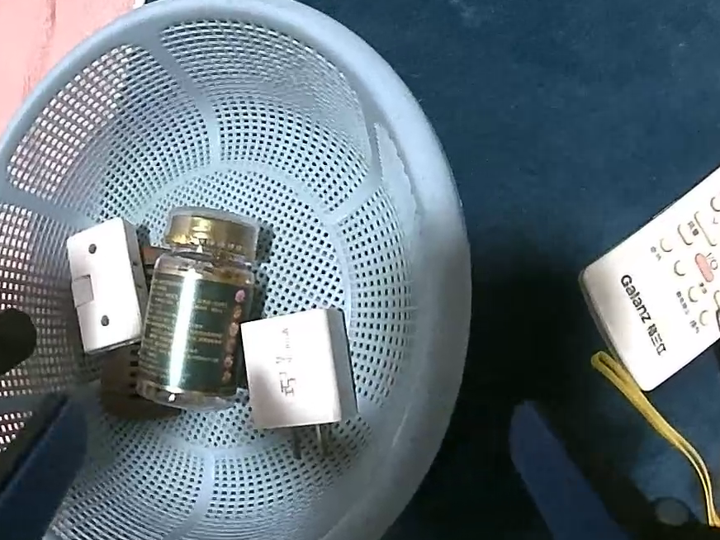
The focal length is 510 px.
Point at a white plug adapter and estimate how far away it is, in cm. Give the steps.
Location: (296, 371)
Opposite edges: (292, 313), (305, 426)
Apparent span = √((305 - 292)² + (426 - 313)²) = 114 px
True span ≈ 4.5 cm
Distance = focal length · true span / apparent span = 510 · 4.5 / 114 = 20.1 cm
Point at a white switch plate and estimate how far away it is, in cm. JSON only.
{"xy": [101, 284], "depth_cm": 24.5}
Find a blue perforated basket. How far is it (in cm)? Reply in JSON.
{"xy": [432, 252], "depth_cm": 13.4}
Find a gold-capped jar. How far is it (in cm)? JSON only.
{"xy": [196, 314], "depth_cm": 20.5}
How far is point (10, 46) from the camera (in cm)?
37.1
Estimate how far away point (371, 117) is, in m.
0.161
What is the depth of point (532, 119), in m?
0.194
